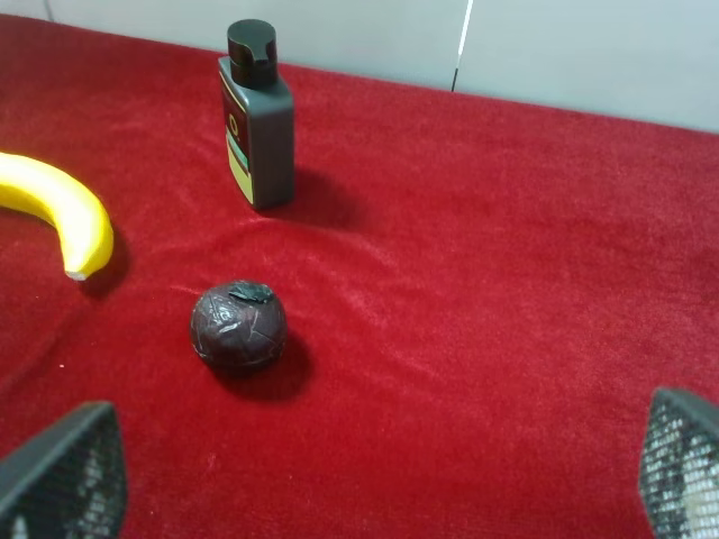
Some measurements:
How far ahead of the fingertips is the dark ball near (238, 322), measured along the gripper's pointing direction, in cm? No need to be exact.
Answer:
About 25 centimeters along the axis.
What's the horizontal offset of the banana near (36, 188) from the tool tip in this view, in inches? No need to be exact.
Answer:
It comes to 9 inches to the left.
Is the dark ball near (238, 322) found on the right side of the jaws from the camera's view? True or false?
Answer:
false
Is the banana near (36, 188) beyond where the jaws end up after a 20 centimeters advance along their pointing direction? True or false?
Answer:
true
